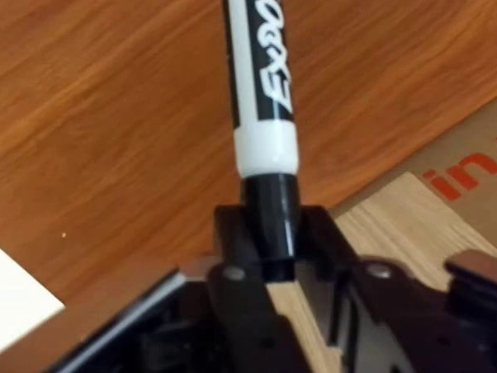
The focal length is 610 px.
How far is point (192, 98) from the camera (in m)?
0.32
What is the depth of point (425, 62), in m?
0.33
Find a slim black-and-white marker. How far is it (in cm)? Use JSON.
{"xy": [259, 74], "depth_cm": 15.0}
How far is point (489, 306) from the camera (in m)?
0.12
